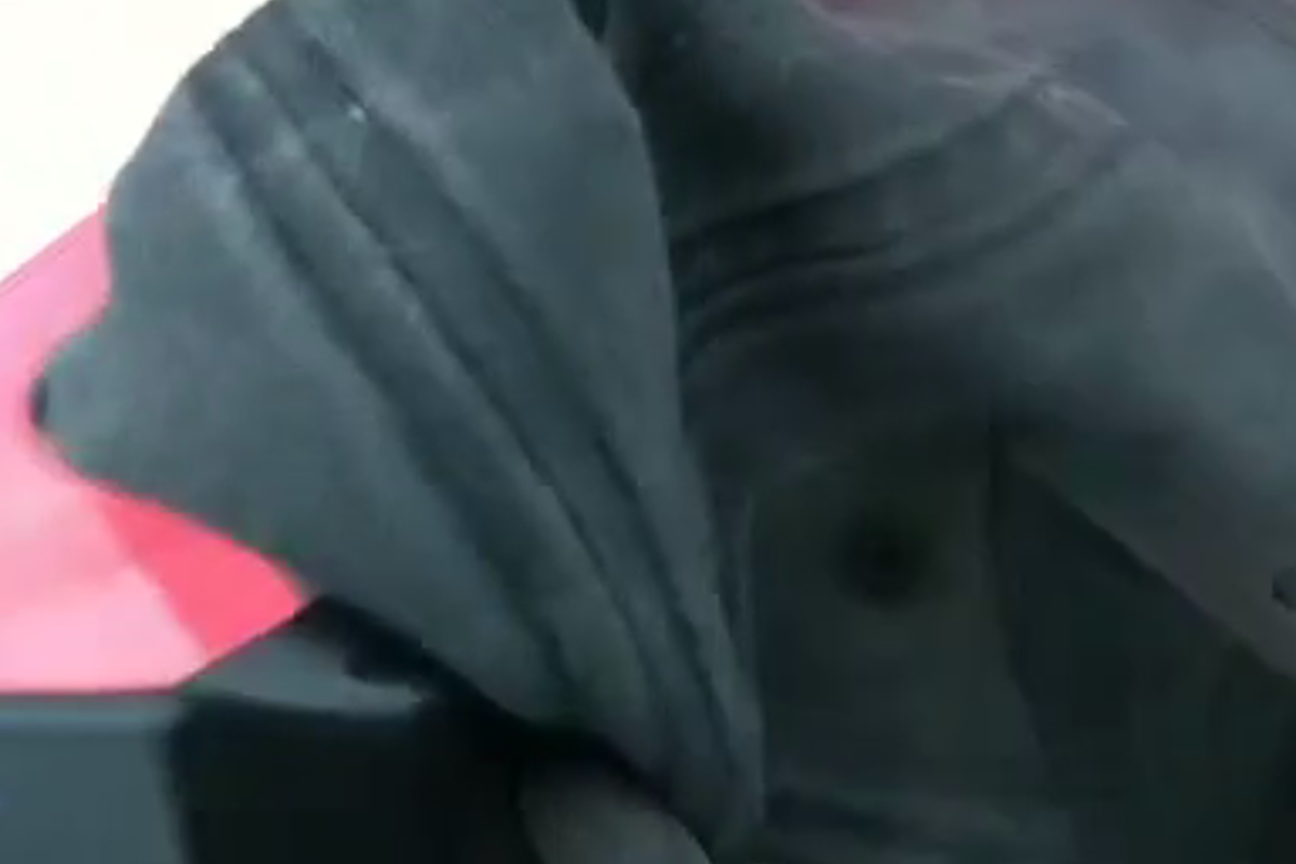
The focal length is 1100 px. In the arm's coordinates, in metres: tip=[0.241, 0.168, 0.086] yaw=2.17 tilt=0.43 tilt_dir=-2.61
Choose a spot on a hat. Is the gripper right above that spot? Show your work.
Hat: at (592, 352)
Where the gripper would land: (801, 484)
Error right in the image ≈ -0.019 m
Error up in the image ≈ 0.012 m
Image right, in the arm's axes = (cos(yaw), sin(yaw)) = (cos(2.17), sin(2.17)) = (-0.564, 0.826)
Image up, in the arm's axes = (-sin(yaw), cos(yaw)) = (-0.826, -0.564)
Move = error right · image right + error up · image up = -0.019 · (-0.564, 0.826) + 0.012 · (-0.826, -0.564) = (0.001, -0.022) m
Goal = tip + move = (0.241, 0.168) + (0.001, -0.022) = (0.242, 0.146) m
Distance to move = √(0.001² + (-0.022)²) = 0.022 m
Lined up (within 0.02 m)? 0.022 ≥ 0.02, so no
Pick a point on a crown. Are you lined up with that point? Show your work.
Crown: at (639, 686)
Where the gripper would land: (801, 484)
Error right in the image ≈ -0.015 m
Error up in the image ≈ -0.009 m
Image right, in the arm's axes = (cos(yaw), sin(yaw)) = (cos(2.17), sin(2.17)) = (-0.564, 0.826)
Image up, in the arm's axes = (-sin(yaw), cos(yaw)) = (-0.826, -0.564)
Move = error right · image right + error up · image up = -0.015 · (-0.564, 0.826) + (-0.009) · (-0.826, -0.564) = (0.016, -0.007) m
Goal = tip + move = (0.241, 0.168) + (0.016, -0.007) = (0.257, 0.161) m
Distance to move = √(0.016² + (-0.007)²) = 0.017 m
Lined up (within 0.02 m)? 0.017 < 0.02, so yes
